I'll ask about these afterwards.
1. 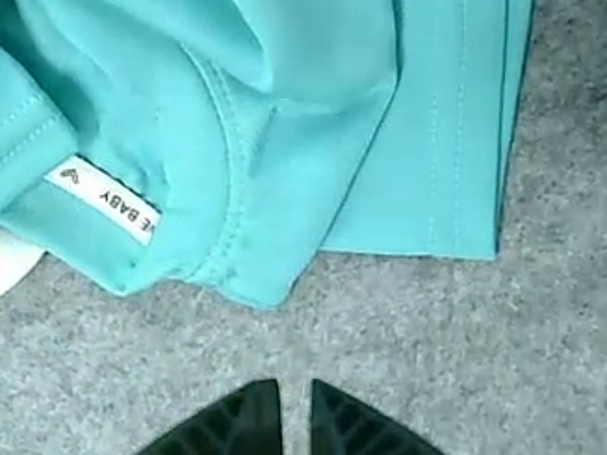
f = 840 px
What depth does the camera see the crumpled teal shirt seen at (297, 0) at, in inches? ~7.9 inches
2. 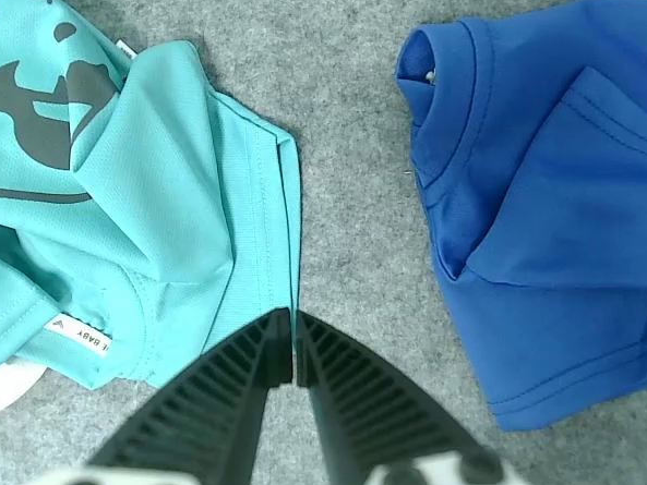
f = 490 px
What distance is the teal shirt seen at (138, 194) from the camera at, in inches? ~8.3 inches
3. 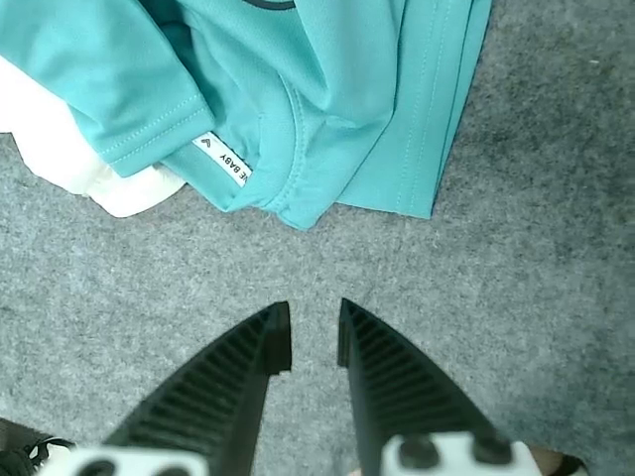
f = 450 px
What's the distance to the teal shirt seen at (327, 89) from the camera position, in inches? ~7.8 inches
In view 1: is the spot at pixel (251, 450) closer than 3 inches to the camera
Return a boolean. False
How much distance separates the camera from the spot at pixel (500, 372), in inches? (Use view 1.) ~9.3 inches
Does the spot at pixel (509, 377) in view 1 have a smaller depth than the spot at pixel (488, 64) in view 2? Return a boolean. False
